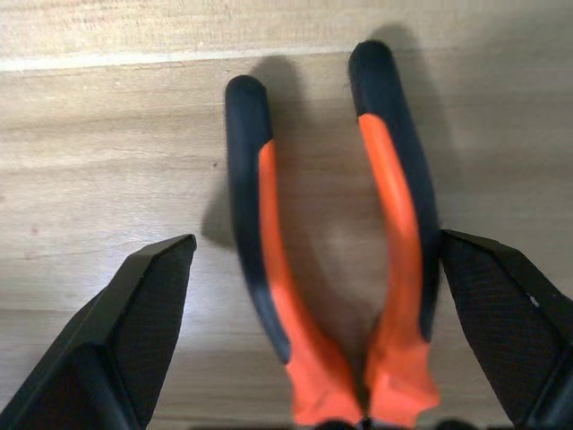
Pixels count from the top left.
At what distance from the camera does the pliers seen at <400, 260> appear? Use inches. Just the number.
3.7
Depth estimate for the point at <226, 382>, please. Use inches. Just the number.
4.6
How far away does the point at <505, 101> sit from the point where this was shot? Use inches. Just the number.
3.9
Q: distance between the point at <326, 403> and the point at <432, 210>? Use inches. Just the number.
2.3
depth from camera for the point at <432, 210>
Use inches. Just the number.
3.7
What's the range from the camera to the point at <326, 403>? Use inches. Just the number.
3.8
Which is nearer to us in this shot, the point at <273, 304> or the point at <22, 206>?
point at <273, 304>
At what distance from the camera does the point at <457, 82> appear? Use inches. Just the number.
3.9
